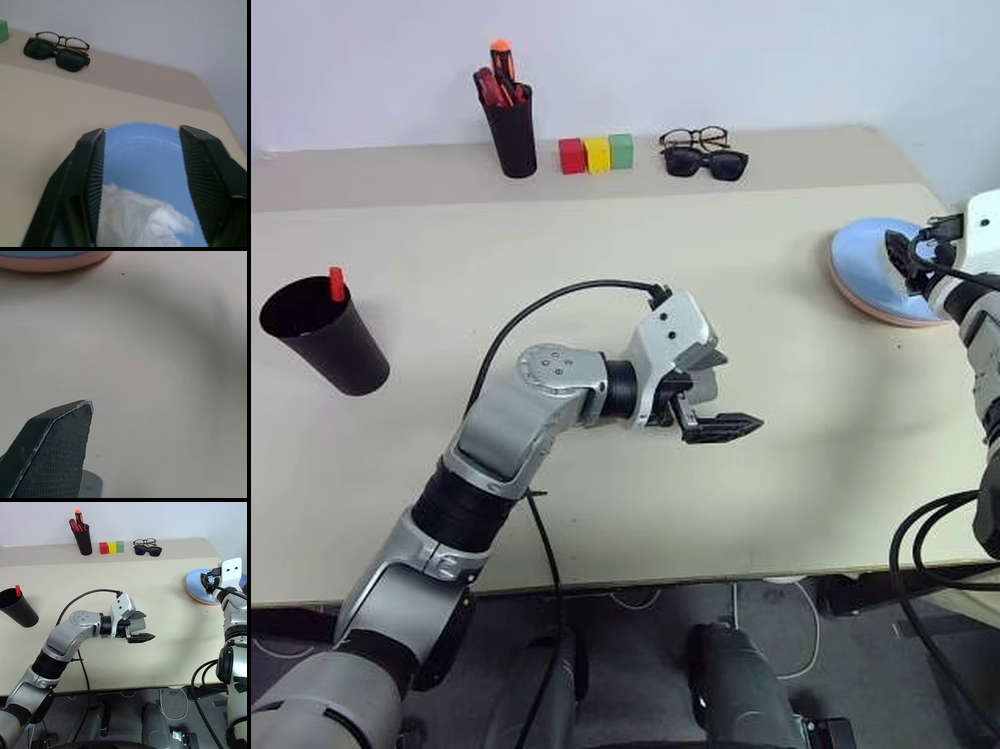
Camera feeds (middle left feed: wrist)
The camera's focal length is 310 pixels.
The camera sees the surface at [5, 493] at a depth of 59 millimetres.
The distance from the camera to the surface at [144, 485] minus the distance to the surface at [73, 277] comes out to -163 millimetres.
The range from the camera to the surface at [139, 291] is 322 millimetres.
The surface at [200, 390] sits 224 millimetres from the camera.
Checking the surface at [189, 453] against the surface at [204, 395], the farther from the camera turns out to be the surface at [204, 395].
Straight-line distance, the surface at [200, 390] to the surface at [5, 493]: 183 millimetres.
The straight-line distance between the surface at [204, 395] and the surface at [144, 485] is 82 millimetres.
